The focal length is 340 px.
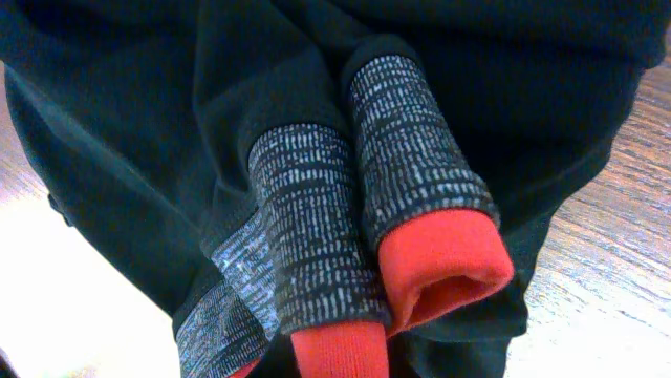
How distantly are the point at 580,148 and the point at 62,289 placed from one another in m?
0.386

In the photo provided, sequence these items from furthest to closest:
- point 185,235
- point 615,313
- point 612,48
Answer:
point 185,235
point 615,313
point 612,48

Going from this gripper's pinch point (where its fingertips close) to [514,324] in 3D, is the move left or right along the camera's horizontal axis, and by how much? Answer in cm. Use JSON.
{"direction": "right", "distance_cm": 5.4}

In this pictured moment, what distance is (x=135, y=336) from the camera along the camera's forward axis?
25.4 cm

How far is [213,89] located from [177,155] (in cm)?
3.0

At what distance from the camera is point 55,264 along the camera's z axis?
0.297 metres

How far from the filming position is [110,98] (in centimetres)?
11.6

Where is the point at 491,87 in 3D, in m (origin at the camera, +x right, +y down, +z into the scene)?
(0.045, -0.028, 0.095)

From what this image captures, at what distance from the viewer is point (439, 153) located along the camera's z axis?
6.8cm

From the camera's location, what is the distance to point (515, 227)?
0.095m

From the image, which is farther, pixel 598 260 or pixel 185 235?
pixel 185 235

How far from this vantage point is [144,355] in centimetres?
25.4

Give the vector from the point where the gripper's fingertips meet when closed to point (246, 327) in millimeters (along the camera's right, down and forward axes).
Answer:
(-28, 11, 18)

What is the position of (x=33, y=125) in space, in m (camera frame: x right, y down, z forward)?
(-0.127, -0.026, 0.142)

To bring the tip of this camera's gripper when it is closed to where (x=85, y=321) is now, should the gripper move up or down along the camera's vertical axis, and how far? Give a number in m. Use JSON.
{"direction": "down", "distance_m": 0.081}

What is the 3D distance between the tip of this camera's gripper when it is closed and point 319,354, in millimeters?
36

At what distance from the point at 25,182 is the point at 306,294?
13.53 inches

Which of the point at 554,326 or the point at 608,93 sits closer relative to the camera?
the point at 608,93

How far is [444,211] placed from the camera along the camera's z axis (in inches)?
2.44

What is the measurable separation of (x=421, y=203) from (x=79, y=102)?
0.400 ft

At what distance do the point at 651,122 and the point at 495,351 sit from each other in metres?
0.083

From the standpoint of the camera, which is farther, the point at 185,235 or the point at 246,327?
the point at 185,235

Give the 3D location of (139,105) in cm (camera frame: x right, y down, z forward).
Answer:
(-6.6, -2.8, 11.6)

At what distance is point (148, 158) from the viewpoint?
0.117 metres

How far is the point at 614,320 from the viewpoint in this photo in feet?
0.341

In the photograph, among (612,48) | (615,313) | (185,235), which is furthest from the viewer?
(185,235)

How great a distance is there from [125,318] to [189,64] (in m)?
0.226
